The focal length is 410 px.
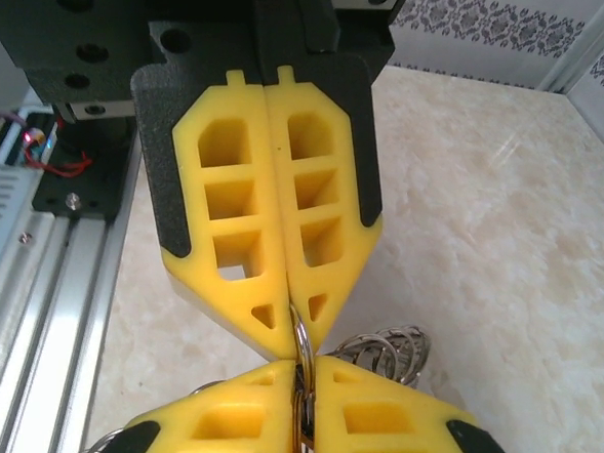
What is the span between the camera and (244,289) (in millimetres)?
86

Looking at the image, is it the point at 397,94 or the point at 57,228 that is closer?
the point at 57,228

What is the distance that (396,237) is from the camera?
1.426ft

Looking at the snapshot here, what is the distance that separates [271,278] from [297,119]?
1.40 inches

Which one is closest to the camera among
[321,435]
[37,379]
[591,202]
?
[321,435]

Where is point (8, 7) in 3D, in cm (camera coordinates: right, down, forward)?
(-5.7, -4.2, 7.7)

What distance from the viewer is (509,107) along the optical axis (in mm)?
668

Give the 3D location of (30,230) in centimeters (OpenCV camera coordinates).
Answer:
(-23.4, 0.3, 34.5)

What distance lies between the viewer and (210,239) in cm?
8.3

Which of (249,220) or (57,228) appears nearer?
(249,220)

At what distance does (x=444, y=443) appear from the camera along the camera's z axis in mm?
58

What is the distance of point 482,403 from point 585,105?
26.21 inches

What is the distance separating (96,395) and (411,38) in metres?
0.70

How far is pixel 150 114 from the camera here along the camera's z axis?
0.261 feet

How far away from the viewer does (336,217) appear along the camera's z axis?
9.2 centimetres

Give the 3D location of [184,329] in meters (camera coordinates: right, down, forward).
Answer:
(-0.095, 0.083, 0.324)

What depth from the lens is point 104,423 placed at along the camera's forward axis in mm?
272

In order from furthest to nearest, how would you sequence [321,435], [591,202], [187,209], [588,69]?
1. [588,69]
2. [591,202]
3. [187,209]
4. [321,435]

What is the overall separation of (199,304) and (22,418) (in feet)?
0.86

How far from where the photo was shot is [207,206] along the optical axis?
0.272 feet

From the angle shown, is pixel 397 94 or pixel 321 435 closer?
pixel 321 435

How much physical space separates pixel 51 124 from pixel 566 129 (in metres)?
0.75

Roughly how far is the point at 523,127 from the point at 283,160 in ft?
2.20
